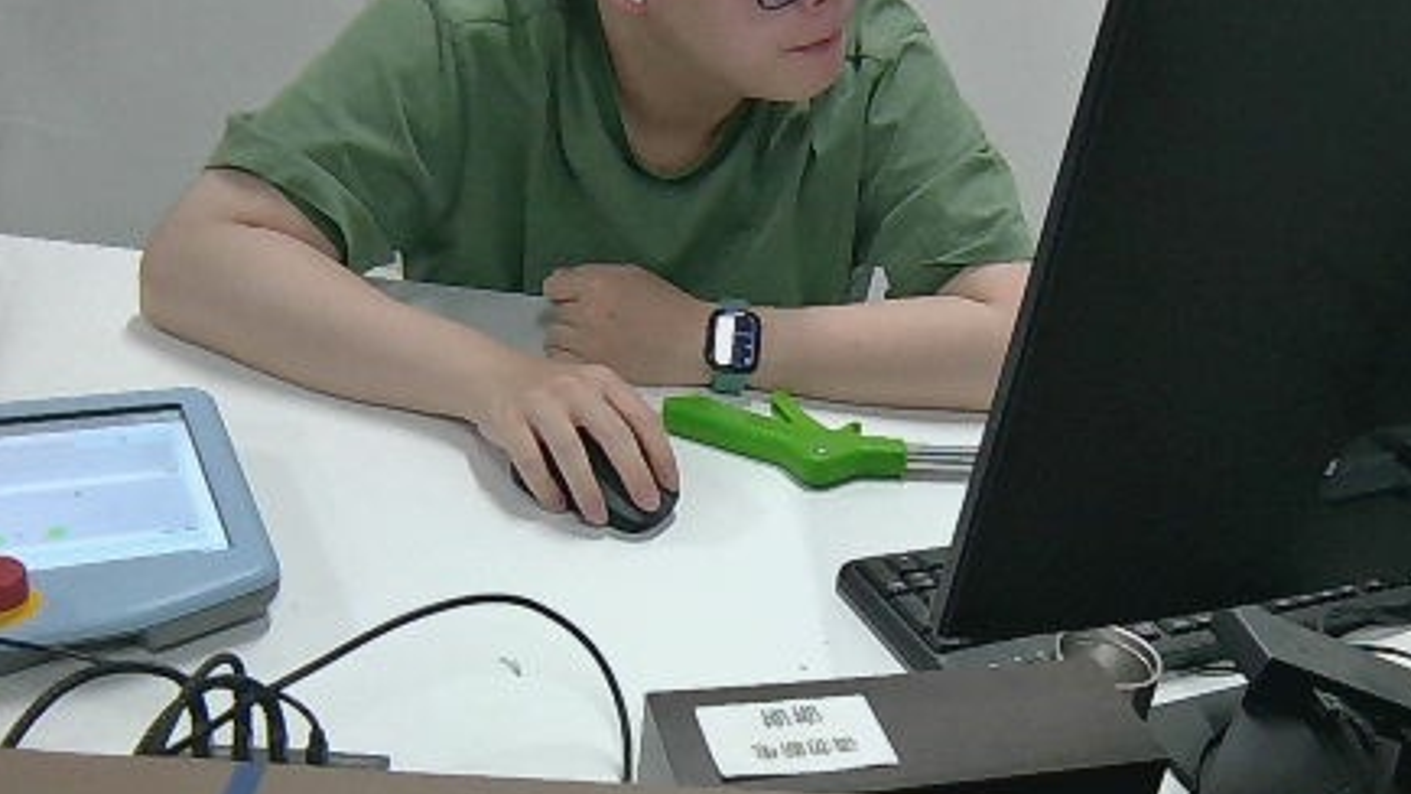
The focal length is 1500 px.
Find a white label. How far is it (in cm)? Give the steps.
Pixel: (765, 733)
Edges: (705, 744), (884, 730)
Apparent span = sqrt((884 - 705)^2 + (744 - 730)^2) = 180 px
Actual span: about 7.9 cm
Distance from the camera = focal length * actual span / apparent span = 1500 * 7.9 / 180 = 65.8 cm
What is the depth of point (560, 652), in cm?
78.5
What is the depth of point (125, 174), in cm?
221.4
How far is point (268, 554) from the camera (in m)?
0.756
